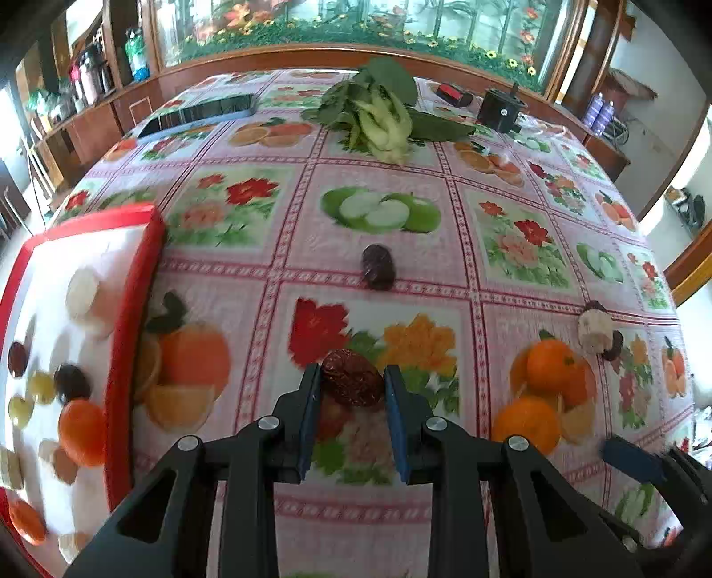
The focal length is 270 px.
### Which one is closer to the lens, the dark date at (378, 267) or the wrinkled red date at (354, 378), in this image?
wrinkled red date

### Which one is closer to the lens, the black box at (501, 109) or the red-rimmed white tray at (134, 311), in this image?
red-rimmed white tray

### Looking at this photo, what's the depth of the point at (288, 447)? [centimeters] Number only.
7.1

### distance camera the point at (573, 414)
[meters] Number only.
0.125

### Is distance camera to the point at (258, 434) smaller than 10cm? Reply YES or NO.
YES

